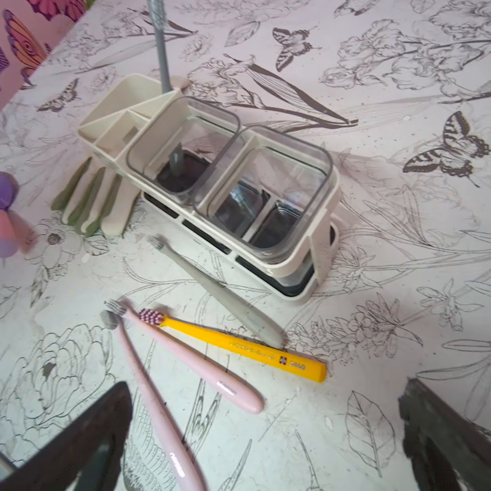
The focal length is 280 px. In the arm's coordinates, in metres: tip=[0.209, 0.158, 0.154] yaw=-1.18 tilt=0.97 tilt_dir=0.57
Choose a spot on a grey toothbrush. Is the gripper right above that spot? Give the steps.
Grey toothbrush: at (257, 323)
Where the gripper would land: (313, 397)
Offset right in the image ~ -0.045 m
Offset up in the image ~ 0.054 m
Image right, in the arm's axes = (cos(yaw), sin(yaw)) = (cos(-1.18), sin(-1.18)) = (0.381, -0.925)
Image up, in the arm's axes = (-sin(yaw), cos(yaw)) = (0.925, 0.381)
Move = offset right * image right + offset up * image up = -0.045 * (0.381, -0.925) + 0.054 * (0.925, 0.381) = (0.033, 0.062) m
New position = tip + move = (0.209, 0.158) + (0.033, 0.062) = (0.242, 0.220) m
Length of the move = sqrt(0.033**2 + 0.062**2) = 0.070 m
Lined up (within 0.02 m)? 0.070 >= 0.02, so no
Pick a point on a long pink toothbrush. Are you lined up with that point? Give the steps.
Long pink toothbrush: at (227, 384)
Where the gripper would land: (313, 397)
Offset right in the image ~ -0.070 m
Offset up in the image ~ 0.008 m
Image right, in the arm's axes = (cos(yaw), sin(yaw)) = (cos(-1.18), sin(-1.18)) = (0.381, -0.925)
Image up, in the arm's axes = (-sin(yaw), cos(yaw)) = (0.925, 0.381)
Move = offset right * image right + offset up * image up = -0.070 * (0.381, -0.925) + 0.008 * (0.925, 0.381) = (-0.019, 0.068) m
New position = tip + move = (0.209, 0.158) + (-0.019, 0.068) = (0.190, 0.226) m
Length of the move = sqrt((-0.019)**2 + 0.068**2) = 0.071 m
Lined up (within 0.02 m)? 0.071 >= 0.02, so no
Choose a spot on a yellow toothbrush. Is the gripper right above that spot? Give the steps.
Yellow toothbrush: at (292, 363)
Where the gripper would land: (313, 397)
Offset right in the image ~ -0.015 m
Offset up in the image ~ 0.022 m
Image right, in the arm's axes = (cos(yaw), sin(yaw)) = (cos(-1.18), sin(-1.18)) = (0.381, -0.925)
Image up, in the arm's axes = (-sin(yaw), cos(yaw)) = (0.925, 0.381)
Move = offset right * image right + offset up * image up = -0.015 * (0.381, -0.925) + 0.022 * (0.925, 0.381) = (0.015, 0.022) m
New position = tip + move = (0.209, 0.158) + (0.015, 0.022) = (0.224, 0.180) m
Length of the move = sqrt(0.015**2 + 0.022**2) = 0.027 m
Lined up (within 0.02 m)? 0.027 >= 0.02, so no
